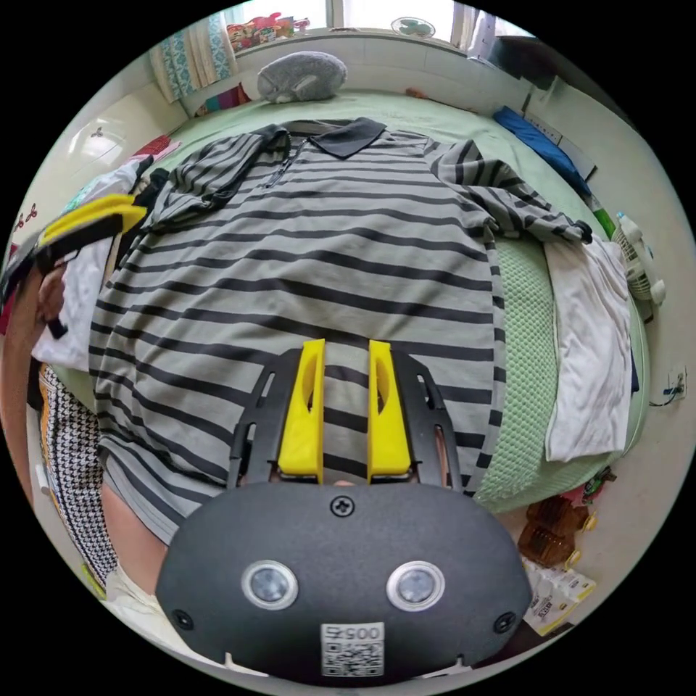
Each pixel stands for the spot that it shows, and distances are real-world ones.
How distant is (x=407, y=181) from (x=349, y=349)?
0.223 m

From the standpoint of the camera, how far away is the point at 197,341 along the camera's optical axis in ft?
0.514

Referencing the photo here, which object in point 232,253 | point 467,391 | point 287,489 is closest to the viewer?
point 287,489

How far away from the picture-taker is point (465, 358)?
14.2 cm

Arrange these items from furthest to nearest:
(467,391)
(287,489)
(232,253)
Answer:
1. (232,253)
2. (467,391)
3. (287,489)

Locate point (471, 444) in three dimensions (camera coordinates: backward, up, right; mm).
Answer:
(-127, -69, 92)

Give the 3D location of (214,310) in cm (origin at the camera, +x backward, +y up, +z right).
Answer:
(-16.4, 3.9, -12.7)

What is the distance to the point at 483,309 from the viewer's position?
5.94 inches

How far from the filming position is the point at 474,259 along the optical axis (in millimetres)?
161

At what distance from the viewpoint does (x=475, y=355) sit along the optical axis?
142 millimetres

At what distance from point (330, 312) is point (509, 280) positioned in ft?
0.576

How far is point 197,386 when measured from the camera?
147 mm

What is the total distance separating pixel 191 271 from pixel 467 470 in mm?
329

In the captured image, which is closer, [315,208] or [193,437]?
[193,437]

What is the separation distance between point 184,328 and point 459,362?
250 millimetres

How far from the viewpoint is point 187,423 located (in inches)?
5.60

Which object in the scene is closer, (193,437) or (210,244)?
(193,437)

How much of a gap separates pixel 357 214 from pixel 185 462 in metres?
0.299

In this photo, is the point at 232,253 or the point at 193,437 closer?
the point at 193,437

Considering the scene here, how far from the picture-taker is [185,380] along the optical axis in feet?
0.486

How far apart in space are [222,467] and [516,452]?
0.253 m

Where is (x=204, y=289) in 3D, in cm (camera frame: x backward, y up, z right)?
(-17.1, 6.4, -15.0)

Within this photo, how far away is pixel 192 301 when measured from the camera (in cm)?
16.8
